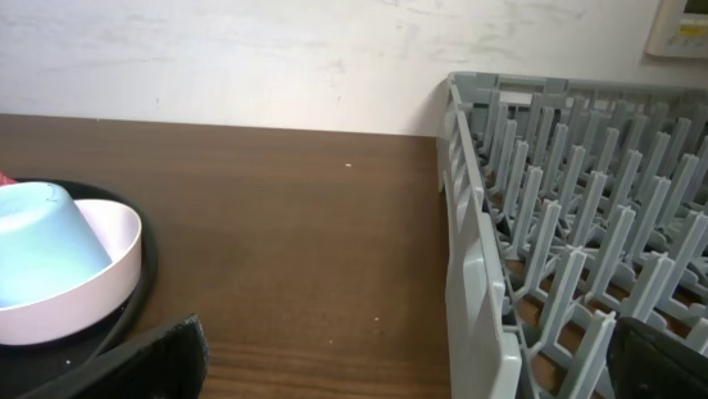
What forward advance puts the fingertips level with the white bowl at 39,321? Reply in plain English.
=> Depth-wise, along the approach, the white bowl lies in front of the fingers by 5.0 in.
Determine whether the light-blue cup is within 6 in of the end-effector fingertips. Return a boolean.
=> False
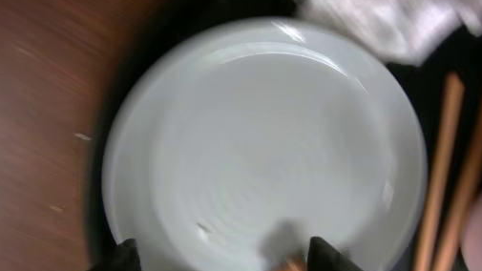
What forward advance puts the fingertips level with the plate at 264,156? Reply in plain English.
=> Depth-wise, along the approach, the plate lies in front of the fingers by 4.0 in.
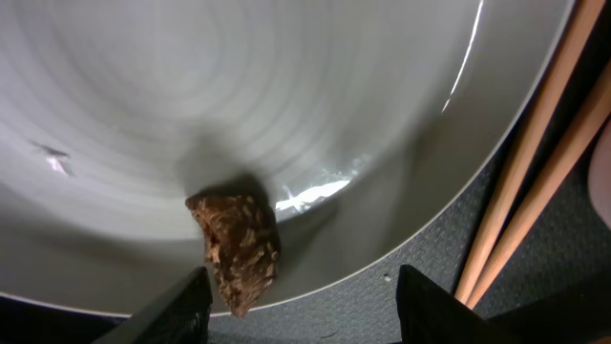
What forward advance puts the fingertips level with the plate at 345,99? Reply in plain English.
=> Depth-wise, along the approach, the plate at 345,99 lies in front of the fingers by 0.9 in.
